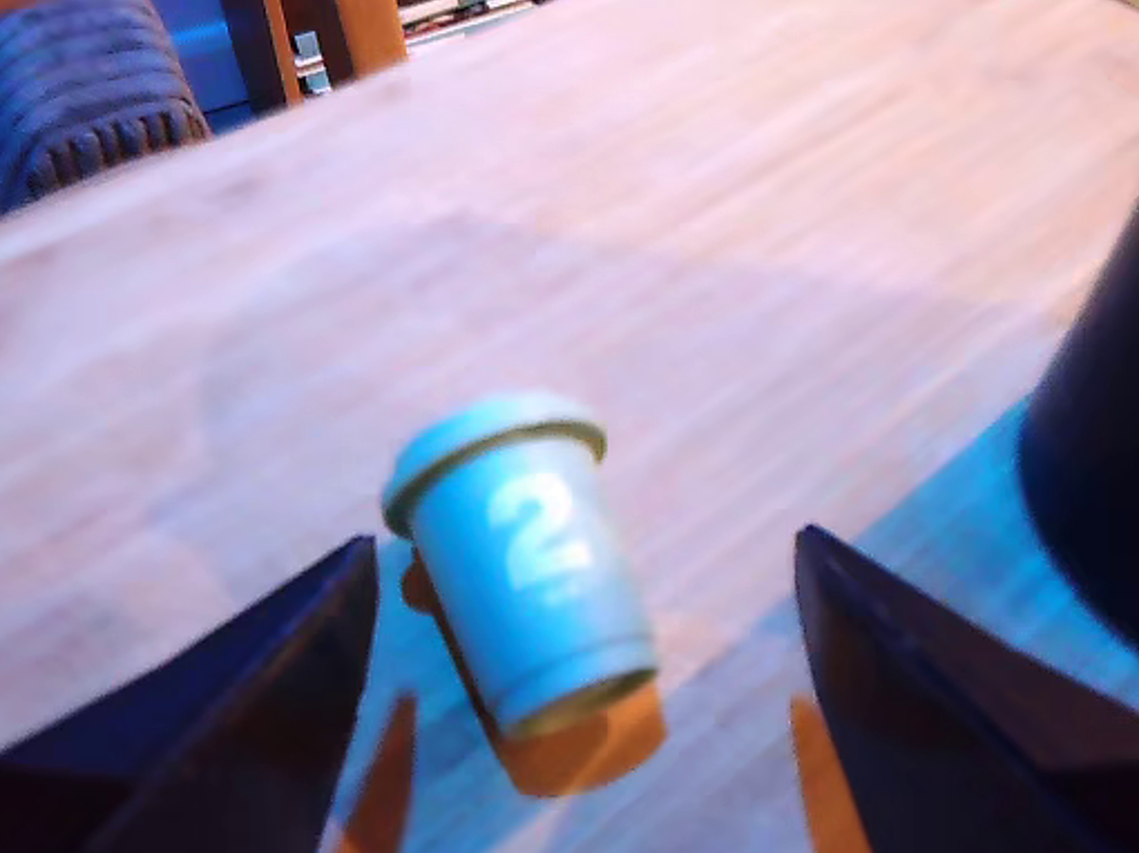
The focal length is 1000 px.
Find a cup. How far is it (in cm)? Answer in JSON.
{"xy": [494, 492], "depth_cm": 14.2}
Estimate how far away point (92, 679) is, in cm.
15.6
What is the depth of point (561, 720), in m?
0.142
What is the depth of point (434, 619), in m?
0.162
